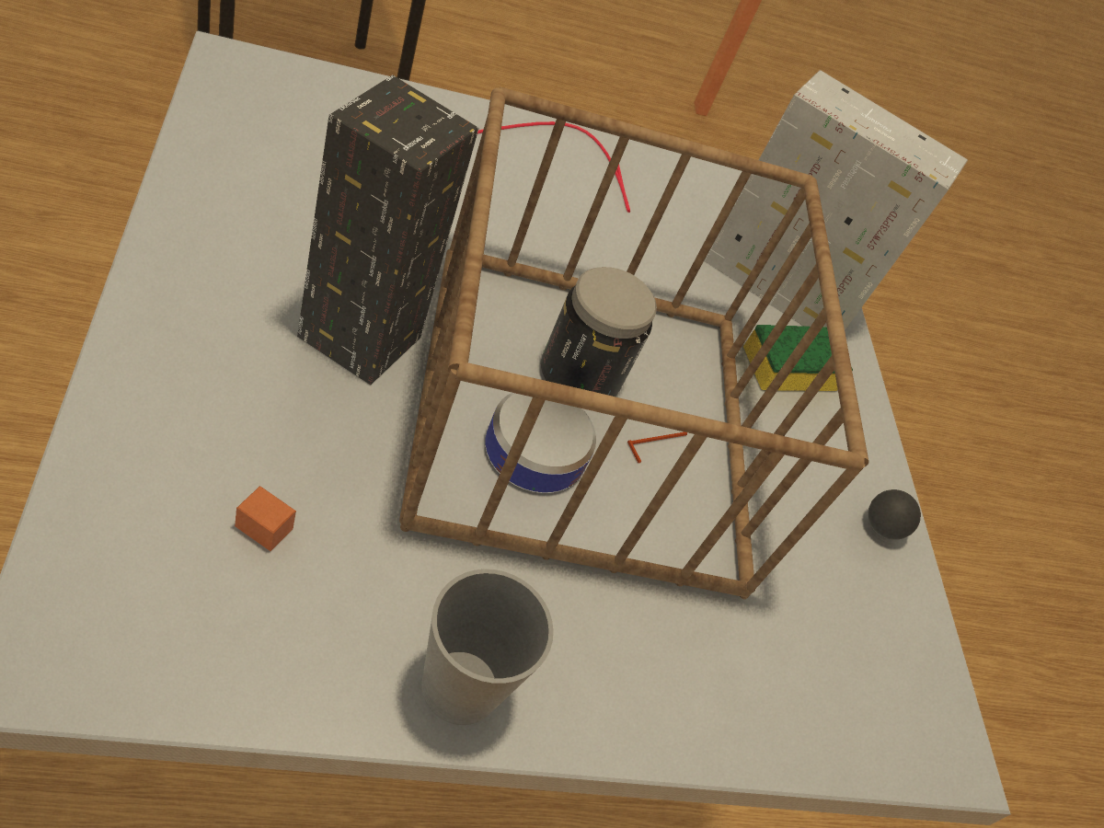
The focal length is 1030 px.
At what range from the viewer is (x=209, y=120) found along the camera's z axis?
96.9 cm

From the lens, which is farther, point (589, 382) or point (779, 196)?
point (779, 196)

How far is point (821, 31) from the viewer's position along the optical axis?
3.400m

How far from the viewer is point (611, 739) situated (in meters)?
0.700

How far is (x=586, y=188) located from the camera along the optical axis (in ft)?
3.514

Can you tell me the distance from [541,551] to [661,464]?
15.5 cm

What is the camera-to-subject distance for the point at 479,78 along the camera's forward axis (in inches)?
105.29

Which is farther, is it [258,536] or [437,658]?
[258,536]

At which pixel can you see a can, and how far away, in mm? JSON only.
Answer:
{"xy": [546, 445], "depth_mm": 797}

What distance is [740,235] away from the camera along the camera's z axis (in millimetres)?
1011

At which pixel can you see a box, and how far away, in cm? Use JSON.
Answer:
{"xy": [857, 192], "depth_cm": 92.0}

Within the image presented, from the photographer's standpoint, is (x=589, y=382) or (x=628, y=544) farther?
(x=589, y=382)

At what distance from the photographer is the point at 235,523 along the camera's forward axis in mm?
715

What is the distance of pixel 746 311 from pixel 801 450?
38.7 cm

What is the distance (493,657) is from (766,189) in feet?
1.718

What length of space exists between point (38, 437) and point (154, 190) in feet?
3.160

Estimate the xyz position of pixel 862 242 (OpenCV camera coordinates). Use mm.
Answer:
(286, -158, 945)

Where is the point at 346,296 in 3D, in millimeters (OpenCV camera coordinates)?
(-156, -89, 777)

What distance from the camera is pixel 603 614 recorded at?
75.9 cm
